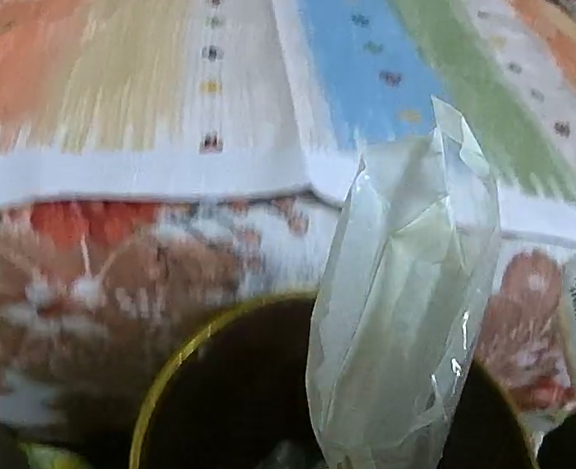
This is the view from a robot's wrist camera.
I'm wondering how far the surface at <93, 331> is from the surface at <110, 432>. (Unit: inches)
Estimated: 7.8 inches.
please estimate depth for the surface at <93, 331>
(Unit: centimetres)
Roughly 30.2 centimetres.
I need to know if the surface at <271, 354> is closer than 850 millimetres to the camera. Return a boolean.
true
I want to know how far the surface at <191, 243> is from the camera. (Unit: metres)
0.283 metres or so.
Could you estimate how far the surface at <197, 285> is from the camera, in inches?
Maybe 11.6 inches.
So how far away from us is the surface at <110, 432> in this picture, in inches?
That's 17.6 inches.
